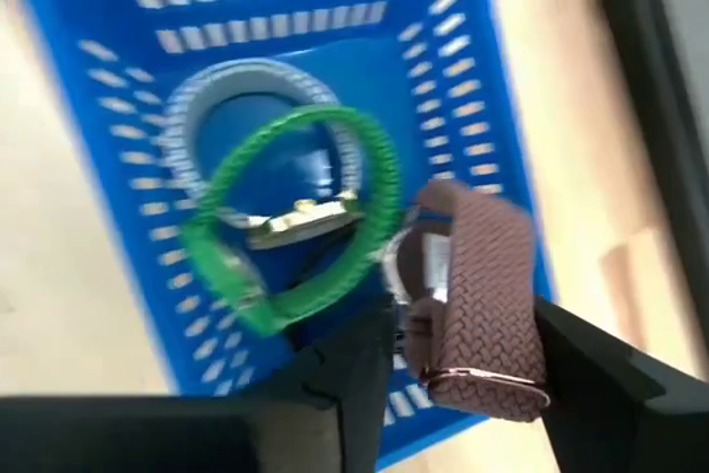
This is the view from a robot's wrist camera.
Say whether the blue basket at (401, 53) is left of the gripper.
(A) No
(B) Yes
B
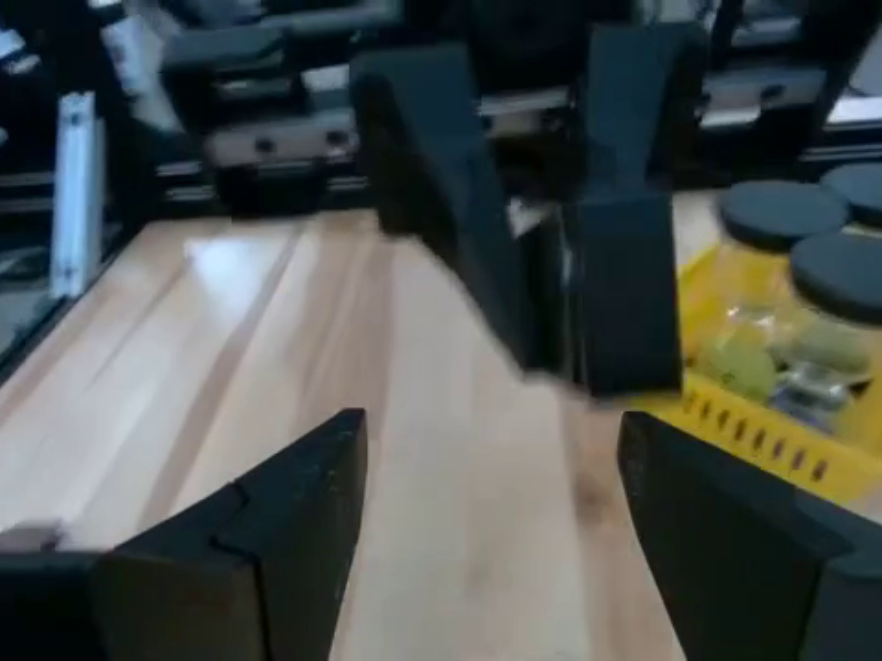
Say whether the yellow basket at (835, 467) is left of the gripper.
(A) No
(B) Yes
A
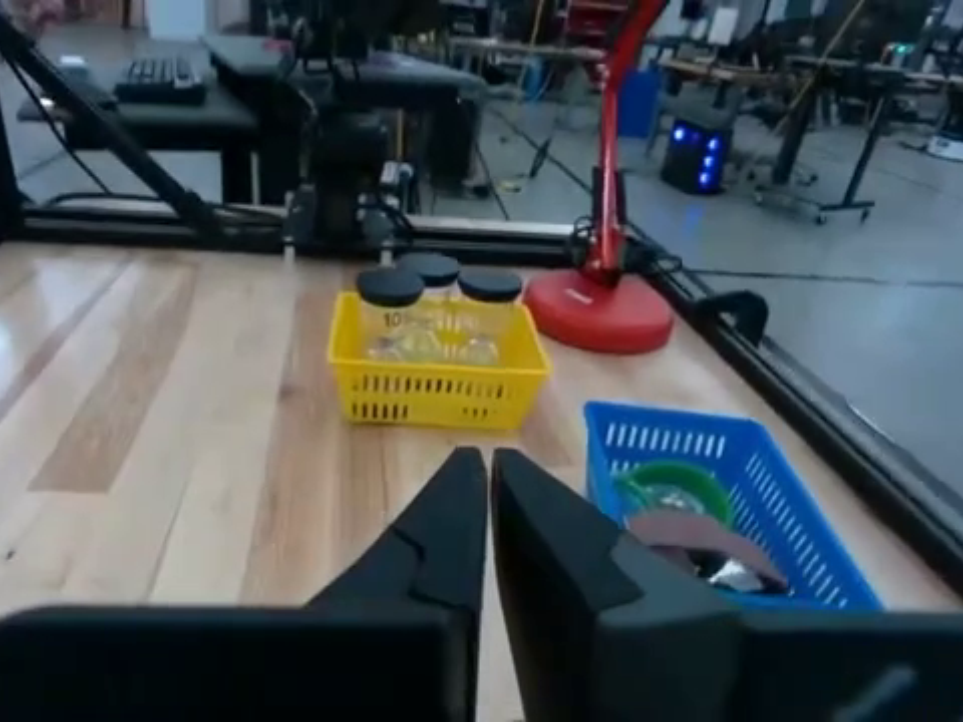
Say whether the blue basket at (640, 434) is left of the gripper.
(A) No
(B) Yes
A
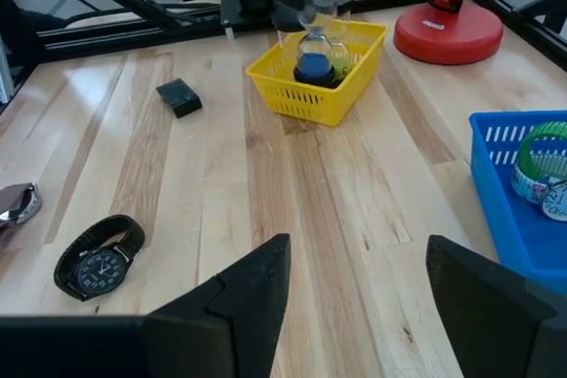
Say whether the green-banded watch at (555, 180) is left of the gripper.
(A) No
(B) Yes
A
